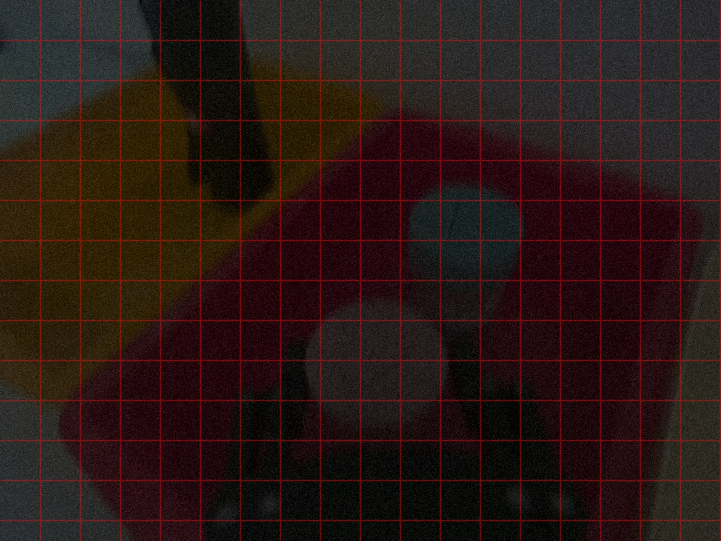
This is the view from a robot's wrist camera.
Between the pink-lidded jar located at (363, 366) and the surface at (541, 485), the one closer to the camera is the surface at (541, 485).
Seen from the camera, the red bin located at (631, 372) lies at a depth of 16.2 cm.
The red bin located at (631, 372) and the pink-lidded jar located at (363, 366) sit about 9.9 cm from each other.
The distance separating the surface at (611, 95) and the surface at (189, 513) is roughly 27.6 cm.
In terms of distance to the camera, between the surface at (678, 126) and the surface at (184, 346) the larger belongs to the surface at (678, 126).
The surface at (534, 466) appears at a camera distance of 12.0 cm.
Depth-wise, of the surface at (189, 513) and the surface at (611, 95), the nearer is the surface at (189, 513).
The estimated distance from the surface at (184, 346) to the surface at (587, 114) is 24.9 cm.
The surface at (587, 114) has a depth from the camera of 25.4 cm.
